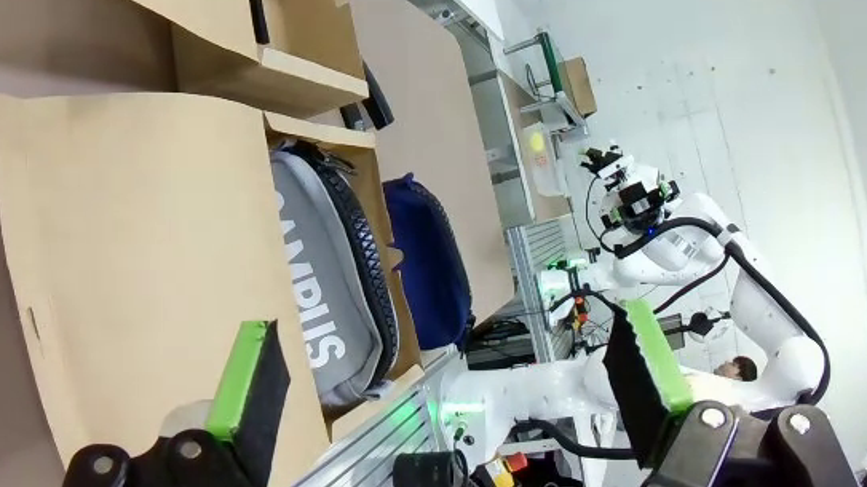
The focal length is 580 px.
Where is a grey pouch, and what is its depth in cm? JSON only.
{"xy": [345, 304], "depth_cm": 44.8}
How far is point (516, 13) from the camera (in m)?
2.39
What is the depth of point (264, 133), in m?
0.42
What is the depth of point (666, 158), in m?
3.14
